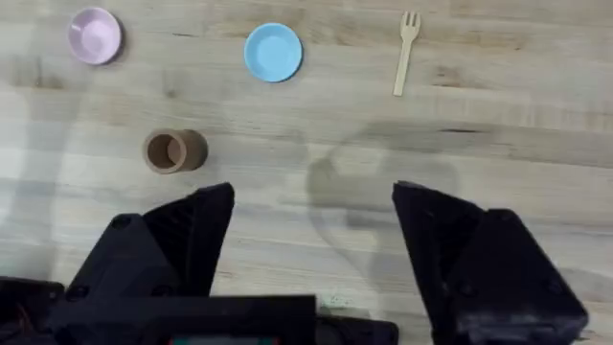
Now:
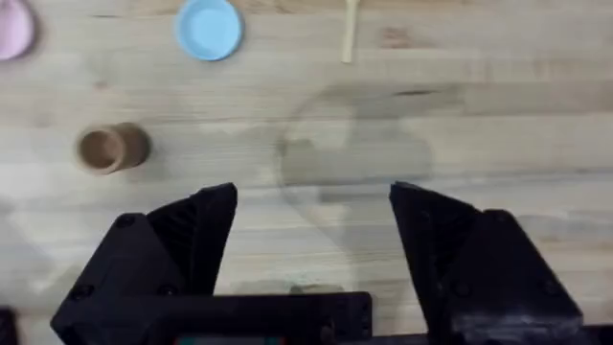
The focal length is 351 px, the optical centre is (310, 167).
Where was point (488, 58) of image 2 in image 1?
[538, 105]
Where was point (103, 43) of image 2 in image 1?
[179, 58]
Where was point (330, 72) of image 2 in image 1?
[380, 103]
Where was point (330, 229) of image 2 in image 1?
[364, 254]
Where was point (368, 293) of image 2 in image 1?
[395, 324]
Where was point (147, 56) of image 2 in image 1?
[215, 72]
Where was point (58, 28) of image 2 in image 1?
[144, 42]
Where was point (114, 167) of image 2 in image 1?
[175, 168]
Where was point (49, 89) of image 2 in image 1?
[127, 94]
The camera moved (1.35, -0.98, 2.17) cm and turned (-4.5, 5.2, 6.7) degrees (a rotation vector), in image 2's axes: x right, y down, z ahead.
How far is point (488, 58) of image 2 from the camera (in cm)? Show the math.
In image 1: (538, 105)
Lens distortion: small
With the camera's turn undone = (538, 105) rotated by (4.5, -5.2, -6.7) degrees = (489, 56)
Shift in y = 56 - 58 = -2 px, too small to triangulate
Depth by eye: about 46.2 cm
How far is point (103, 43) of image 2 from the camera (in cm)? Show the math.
In image 1: (179, 58)
Lens distortion: small
With the camera's turn undone = (179, 58) rotated by (4.5, -5.2, -6.7) degrees = (123, 41)
Shift in x = 123 - 103 = 20 px
Pixels from centre = 123 - 310 = -187 px
Depth = (focal length * move right - pixels from centre * move ahead) / shift = (351 * 1.35 - (-187) * 2.17) / 20 = (473.85 - (-405.79)) / 20 = 879.64 / 20 = 44.0 cm
